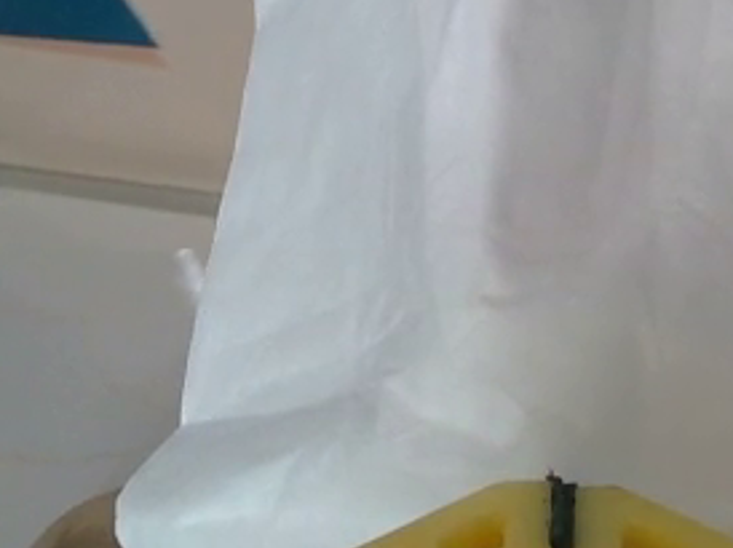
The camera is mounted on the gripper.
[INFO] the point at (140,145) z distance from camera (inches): 27.5
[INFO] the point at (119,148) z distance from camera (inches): 28.1
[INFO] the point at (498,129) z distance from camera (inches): 5.0
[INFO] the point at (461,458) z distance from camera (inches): 4.8
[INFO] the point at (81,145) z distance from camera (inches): 28.7
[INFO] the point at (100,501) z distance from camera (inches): 19.0
